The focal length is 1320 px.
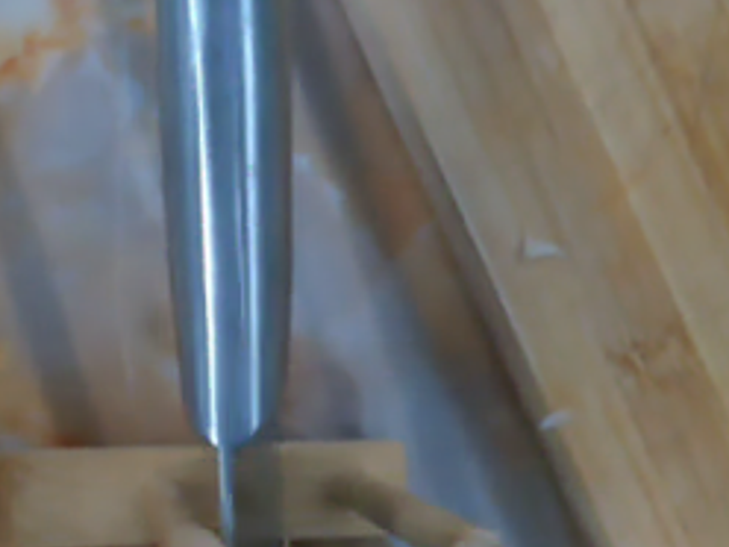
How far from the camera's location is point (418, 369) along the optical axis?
320mm

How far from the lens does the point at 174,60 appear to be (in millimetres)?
217

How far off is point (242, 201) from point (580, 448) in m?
0.13

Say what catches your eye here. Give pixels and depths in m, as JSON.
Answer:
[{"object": "wooden peg rack", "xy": [24, 501], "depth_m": 0.282}, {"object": "board", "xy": [701, 104], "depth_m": 0.321}, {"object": "steel knife", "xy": [227, 136], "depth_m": 0.216}]

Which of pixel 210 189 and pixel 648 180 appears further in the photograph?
pixel 648 180

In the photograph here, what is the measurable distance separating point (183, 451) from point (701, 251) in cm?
12.9

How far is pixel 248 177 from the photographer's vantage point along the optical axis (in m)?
0.22

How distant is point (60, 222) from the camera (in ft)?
0.99

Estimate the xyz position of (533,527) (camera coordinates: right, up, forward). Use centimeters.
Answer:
(4.0, -6.1, 32.4)

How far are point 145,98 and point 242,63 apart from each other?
0.320ft

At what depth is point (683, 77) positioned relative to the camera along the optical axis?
321 millimetres

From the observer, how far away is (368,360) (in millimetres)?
317

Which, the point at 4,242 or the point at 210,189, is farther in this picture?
the point at 4,242

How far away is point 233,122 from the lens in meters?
0.22

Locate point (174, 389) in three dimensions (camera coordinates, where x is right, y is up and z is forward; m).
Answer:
(-0.044, -0.027, 0.306)

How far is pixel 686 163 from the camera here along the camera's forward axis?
31.9 cm

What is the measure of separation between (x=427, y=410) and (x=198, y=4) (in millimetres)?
136

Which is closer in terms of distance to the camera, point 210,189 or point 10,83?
point 210,189
